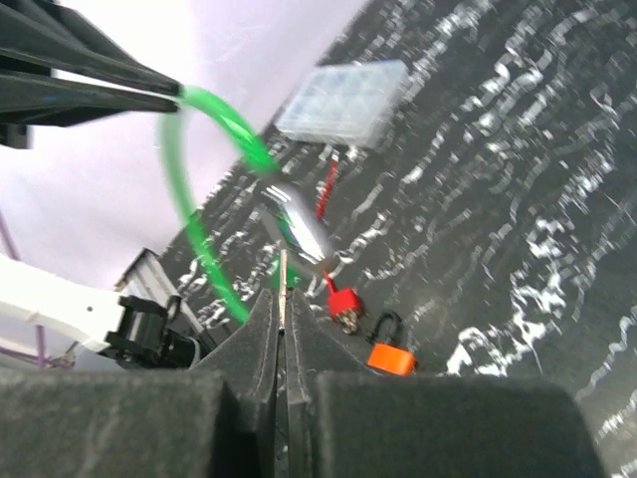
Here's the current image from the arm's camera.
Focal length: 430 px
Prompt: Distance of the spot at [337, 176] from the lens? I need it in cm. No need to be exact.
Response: It's about 65 centimetres away.

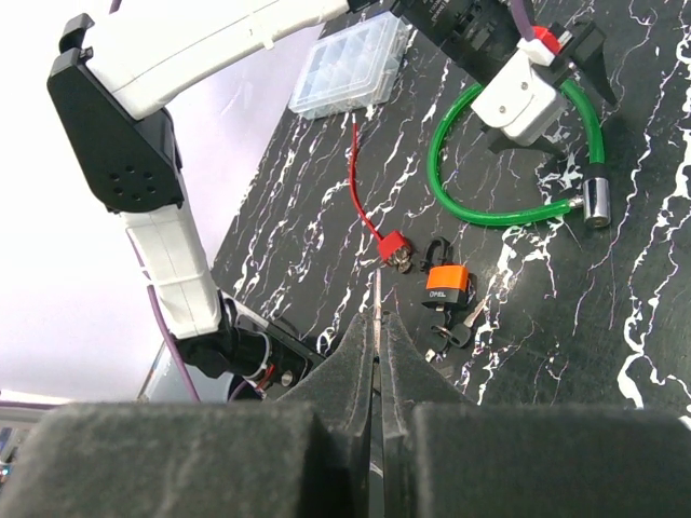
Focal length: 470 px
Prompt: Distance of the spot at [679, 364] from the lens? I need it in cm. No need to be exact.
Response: It's about 32 centimetres away.

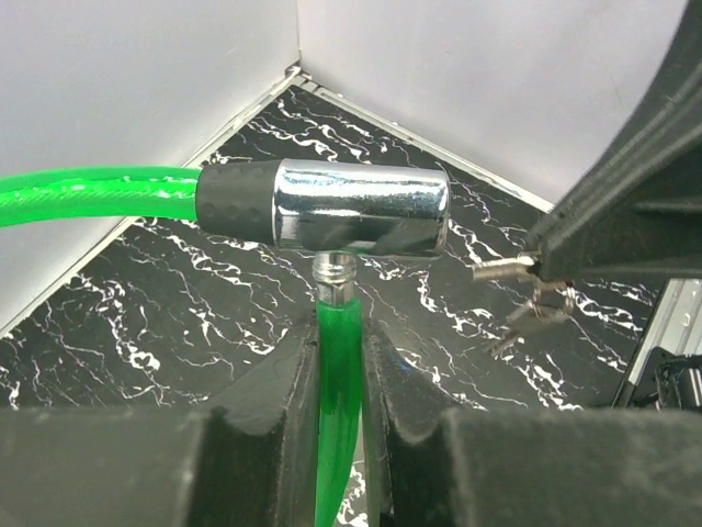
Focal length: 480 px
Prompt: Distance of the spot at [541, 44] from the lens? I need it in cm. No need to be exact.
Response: It's about 63 centimetres away.

